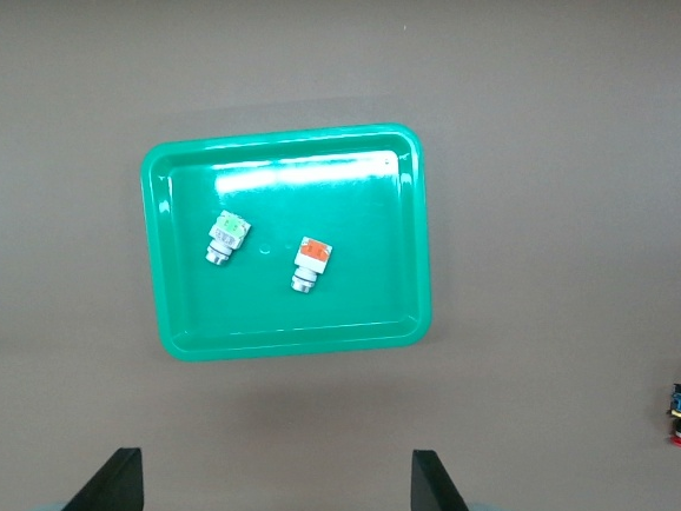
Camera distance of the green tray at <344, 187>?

about 56.3 cm

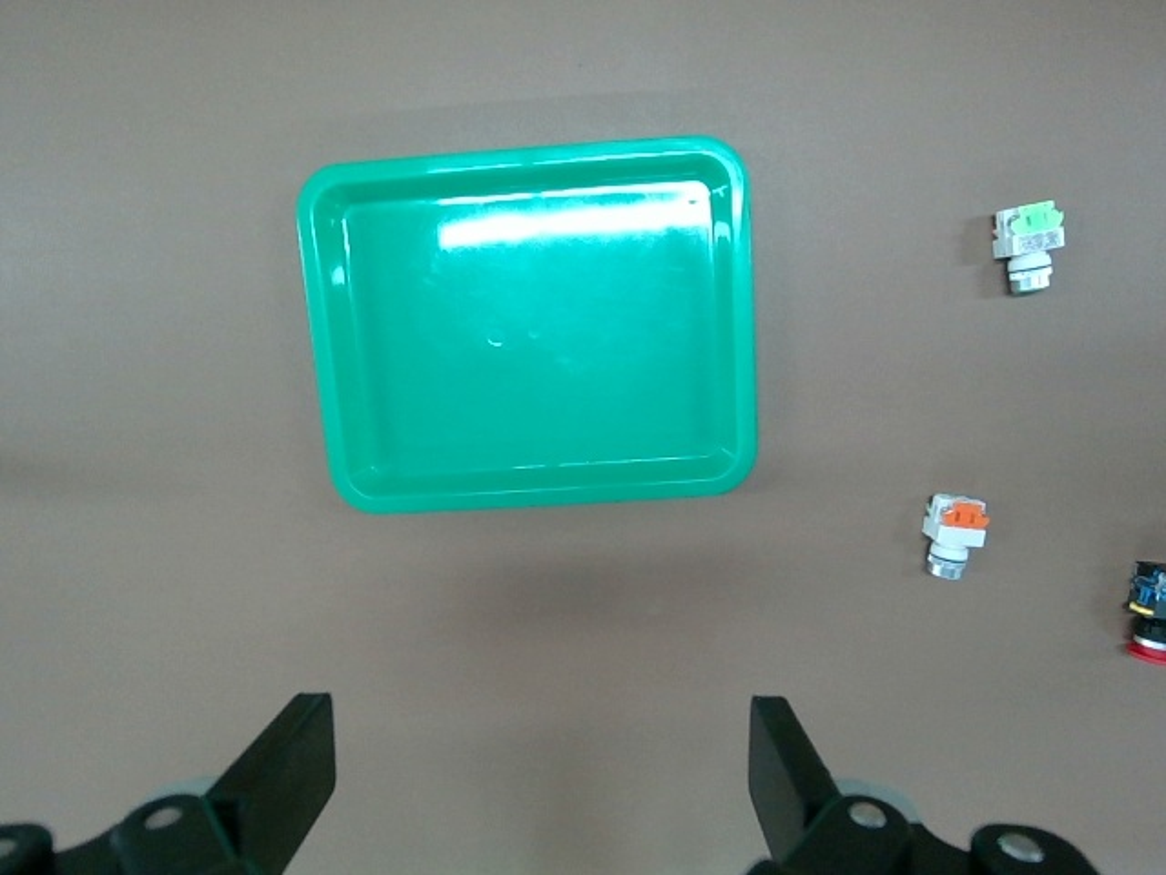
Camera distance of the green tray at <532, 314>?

about 55.4 cm

